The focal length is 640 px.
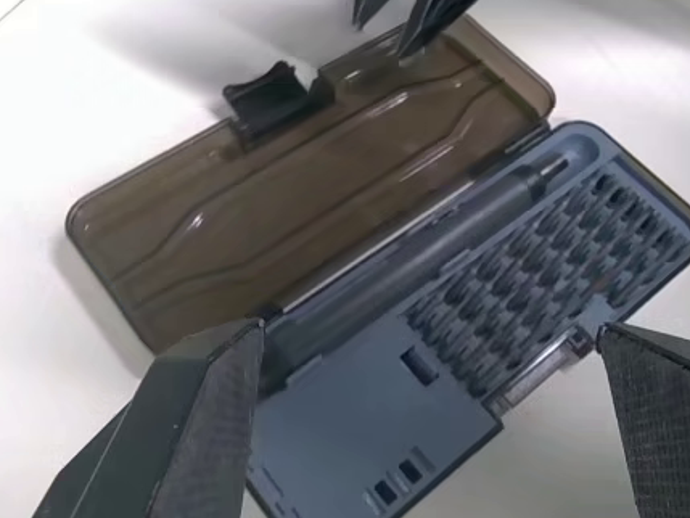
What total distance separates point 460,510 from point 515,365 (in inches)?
2.17

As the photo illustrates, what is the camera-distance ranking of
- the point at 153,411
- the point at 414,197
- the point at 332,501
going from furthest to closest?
the point at 414,197 → the point at 332,501 → the point at 153,411

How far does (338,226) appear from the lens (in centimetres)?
26.1

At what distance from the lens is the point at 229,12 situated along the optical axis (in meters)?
0.322

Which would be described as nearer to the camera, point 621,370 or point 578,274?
point 621,370

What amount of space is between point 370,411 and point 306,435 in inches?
0.93

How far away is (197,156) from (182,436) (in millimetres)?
221

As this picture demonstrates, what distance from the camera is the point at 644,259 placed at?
0.247 meters

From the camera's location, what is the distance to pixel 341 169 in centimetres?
27.4

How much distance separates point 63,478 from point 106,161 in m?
0.233

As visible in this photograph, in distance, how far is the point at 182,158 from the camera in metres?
0.274

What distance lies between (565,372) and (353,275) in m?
0.090

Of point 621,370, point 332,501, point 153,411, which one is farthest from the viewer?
point 332,501

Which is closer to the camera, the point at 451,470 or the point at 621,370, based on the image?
the point at 621,370

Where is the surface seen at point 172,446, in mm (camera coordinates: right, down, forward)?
(-18, 20, 66)

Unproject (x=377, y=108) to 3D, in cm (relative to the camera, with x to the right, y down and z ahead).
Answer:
(1.5, -6.8, 29.0)

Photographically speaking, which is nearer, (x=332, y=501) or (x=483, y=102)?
(x=332, y=501)

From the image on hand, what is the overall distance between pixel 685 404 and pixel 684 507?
13 millimetres

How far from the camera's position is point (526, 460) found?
0.729ft

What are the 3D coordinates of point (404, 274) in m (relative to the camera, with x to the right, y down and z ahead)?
(0.023, 0.006, 0.240)

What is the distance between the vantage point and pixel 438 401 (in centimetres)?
22.0

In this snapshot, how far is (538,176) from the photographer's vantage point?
26.1 cm

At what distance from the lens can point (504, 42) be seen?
318 millimetres
